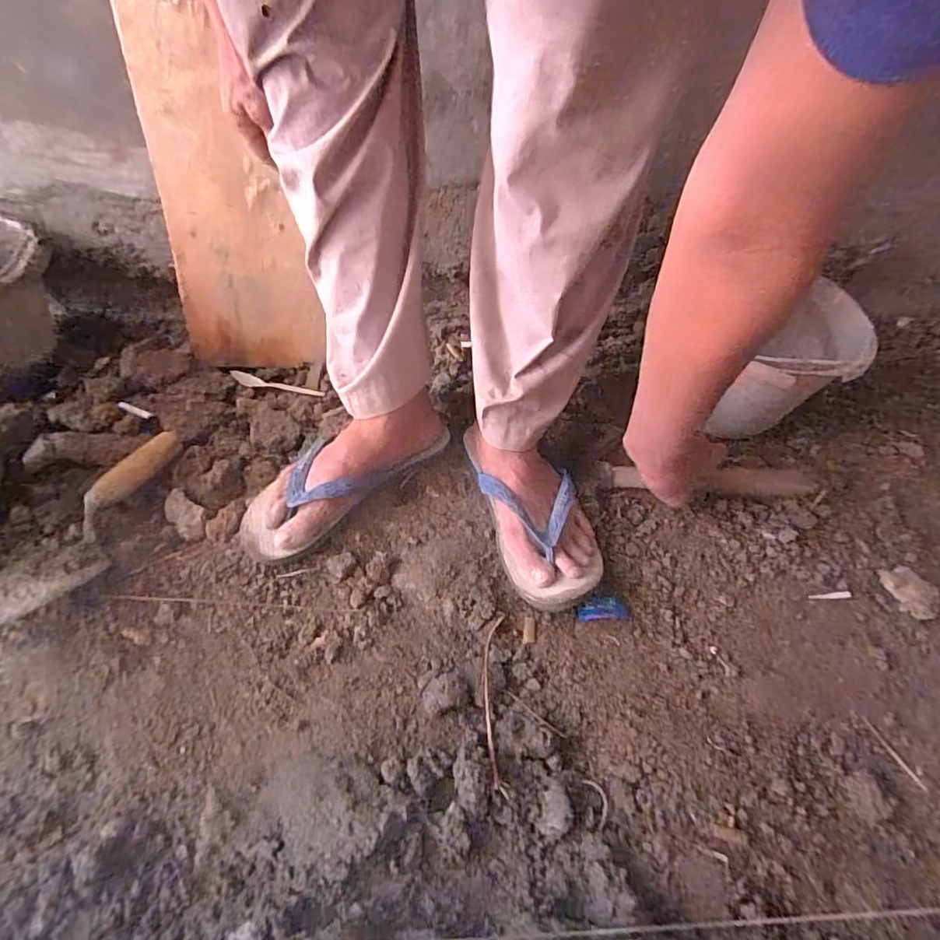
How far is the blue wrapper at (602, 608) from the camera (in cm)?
48.7
